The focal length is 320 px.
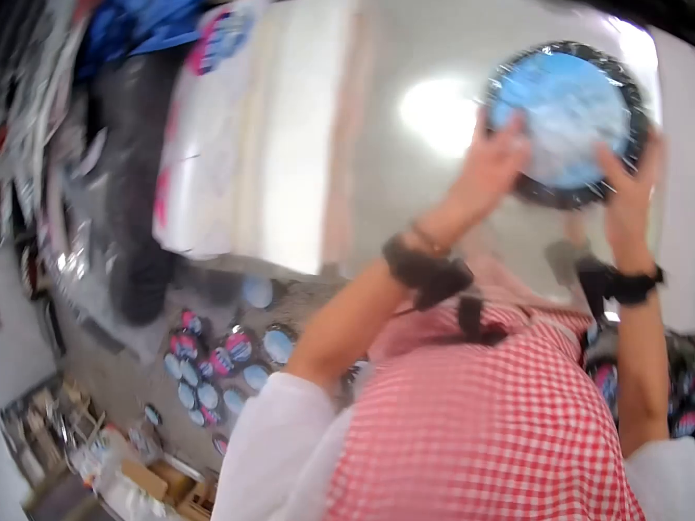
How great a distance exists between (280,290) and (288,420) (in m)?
1.050

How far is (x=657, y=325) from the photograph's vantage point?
0.207 m

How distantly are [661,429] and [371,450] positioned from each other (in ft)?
1.026

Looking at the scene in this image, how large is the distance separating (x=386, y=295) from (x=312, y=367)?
10.5 centimetres

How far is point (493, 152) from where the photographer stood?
293 mm

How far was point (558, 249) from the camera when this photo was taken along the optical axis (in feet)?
1.223

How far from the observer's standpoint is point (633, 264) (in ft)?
0.736

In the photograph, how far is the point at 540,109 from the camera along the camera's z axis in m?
0.266

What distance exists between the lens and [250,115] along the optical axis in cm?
44.8

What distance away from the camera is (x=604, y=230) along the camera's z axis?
0.255 metres

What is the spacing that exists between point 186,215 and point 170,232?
0.052 meters

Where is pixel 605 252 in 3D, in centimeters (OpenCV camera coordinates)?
(27.0, -1.2, 25.8)

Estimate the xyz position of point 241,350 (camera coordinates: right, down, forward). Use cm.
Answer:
(-49.5, 39.3, 136.1)

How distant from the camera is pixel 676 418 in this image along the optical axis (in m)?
0.696

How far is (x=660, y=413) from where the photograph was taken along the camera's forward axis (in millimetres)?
182

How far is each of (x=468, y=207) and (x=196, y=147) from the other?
39.4cm

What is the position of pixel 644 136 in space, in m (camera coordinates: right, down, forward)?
(0.274, -0.129, 0.190)
